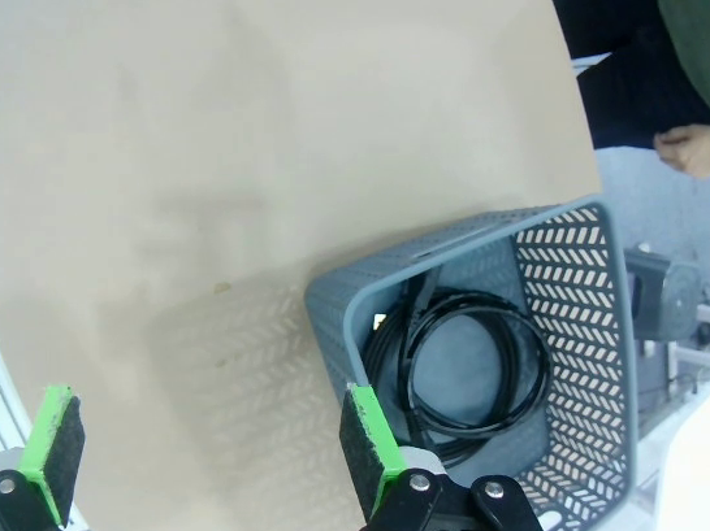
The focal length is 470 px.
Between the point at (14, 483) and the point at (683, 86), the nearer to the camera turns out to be the point at (14, 483).
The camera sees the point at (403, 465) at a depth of 10 cm.
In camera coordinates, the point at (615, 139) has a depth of 73 cm.
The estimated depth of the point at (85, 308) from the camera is 31 cm.
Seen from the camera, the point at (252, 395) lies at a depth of 36 cm.
